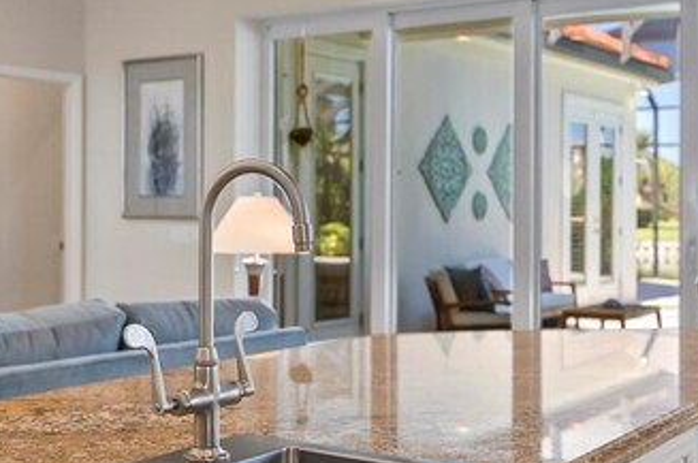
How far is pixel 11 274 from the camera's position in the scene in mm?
7553

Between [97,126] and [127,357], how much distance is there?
3932 millimetres

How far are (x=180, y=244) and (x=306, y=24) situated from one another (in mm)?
1552

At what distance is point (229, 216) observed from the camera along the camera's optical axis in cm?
464

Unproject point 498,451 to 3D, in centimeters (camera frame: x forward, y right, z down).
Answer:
(152, 21, 31)

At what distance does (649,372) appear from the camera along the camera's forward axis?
7.32 feet

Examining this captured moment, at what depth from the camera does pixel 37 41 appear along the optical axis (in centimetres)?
646

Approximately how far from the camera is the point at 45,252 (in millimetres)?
7728

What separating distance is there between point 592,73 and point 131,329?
4.32m

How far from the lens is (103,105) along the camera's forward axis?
6712 millimetres

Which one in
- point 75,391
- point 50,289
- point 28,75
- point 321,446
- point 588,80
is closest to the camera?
point 321,446

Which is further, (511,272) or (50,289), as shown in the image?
(50,289)

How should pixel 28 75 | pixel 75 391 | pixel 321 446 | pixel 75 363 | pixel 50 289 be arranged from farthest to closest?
pixel 50 289 > pixel 28 75 > pixel 75 363 > pixel 75 391 > pixel 321 446

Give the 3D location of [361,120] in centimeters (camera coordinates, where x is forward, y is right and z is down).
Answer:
(603, 7, -65)

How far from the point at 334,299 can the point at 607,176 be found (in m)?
1.77

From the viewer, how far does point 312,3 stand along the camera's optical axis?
229 inches

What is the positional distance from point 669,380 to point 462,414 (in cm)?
58

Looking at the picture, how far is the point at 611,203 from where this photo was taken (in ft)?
17.5

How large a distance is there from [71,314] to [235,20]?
3331mm

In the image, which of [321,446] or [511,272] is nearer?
[321,446]

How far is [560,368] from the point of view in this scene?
7.46 feet

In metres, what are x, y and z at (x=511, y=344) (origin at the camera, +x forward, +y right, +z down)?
(2.66, 0.41, 0.28)

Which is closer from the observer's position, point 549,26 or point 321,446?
point 321,446
